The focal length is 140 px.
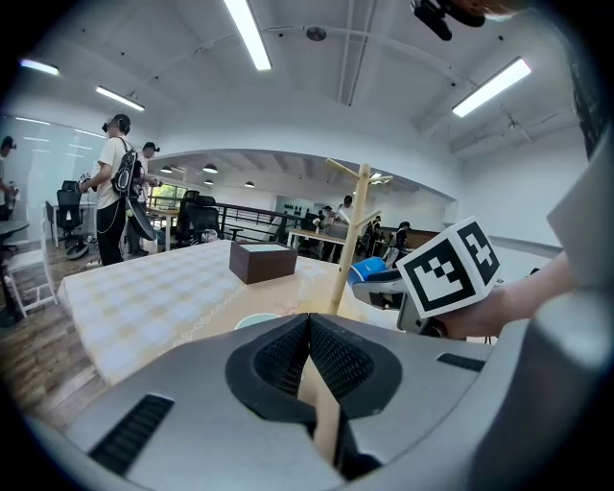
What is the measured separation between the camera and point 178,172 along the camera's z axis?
4144 millimetres

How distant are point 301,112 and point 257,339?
3689 mm

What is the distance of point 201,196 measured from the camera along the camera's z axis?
1941 mm

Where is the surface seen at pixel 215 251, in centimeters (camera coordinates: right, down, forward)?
(-40.7, 3.5, 58.8)

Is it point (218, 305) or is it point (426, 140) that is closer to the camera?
point (218, 305)

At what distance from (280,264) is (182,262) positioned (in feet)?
1.128

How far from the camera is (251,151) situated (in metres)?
2.794

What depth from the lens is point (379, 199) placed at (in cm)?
490.1

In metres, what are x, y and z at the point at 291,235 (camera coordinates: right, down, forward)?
(-0.276, -0.153, 2.614)

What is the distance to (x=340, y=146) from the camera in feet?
8.411

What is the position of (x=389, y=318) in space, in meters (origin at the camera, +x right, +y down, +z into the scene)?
(0.222, 0.202, 0.335)

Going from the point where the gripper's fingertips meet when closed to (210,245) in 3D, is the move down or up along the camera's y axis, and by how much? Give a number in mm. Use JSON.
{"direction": "up", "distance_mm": 43}

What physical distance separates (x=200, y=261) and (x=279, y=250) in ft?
0.987

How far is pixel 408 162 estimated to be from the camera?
2492mm

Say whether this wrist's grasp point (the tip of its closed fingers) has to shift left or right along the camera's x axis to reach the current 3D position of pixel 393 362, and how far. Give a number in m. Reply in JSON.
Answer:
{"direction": "right", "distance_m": 0.029}

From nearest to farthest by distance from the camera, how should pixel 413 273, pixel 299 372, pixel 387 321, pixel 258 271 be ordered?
1. pixel 299 372
2. pixel 413 273
3. pixel 387 321
4. pixel 258 271

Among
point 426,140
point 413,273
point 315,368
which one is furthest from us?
point 426,140

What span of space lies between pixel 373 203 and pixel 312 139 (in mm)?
3365

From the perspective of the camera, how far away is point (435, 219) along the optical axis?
3283 mm

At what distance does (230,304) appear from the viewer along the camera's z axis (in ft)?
0.934

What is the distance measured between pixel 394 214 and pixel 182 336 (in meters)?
5.950

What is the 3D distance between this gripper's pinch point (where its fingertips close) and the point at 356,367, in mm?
55

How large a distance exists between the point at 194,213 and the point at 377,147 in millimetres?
3550

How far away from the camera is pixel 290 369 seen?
7.7 centimetres

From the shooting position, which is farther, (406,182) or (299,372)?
(406,182)

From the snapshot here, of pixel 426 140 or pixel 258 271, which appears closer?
pixel 258 271

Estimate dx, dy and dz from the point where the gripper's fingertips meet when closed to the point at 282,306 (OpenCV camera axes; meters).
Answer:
(-0.064, 0.095, 0.215)
